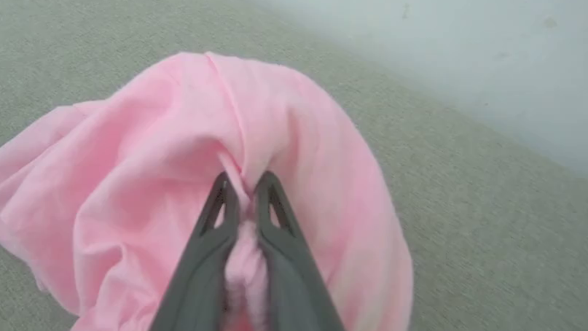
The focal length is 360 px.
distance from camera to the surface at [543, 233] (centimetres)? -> Roughly 27.1 centimetres.
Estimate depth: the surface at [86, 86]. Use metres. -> Around 0.300 metres.
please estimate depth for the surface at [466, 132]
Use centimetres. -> The surface at [466, 132] sits about 32.2 centimetres away.
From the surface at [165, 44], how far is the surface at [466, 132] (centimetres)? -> approx 29.1 centimetres
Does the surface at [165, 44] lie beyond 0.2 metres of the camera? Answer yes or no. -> yes
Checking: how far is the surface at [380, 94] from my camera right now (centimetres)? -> That's 33.7 centimetres.
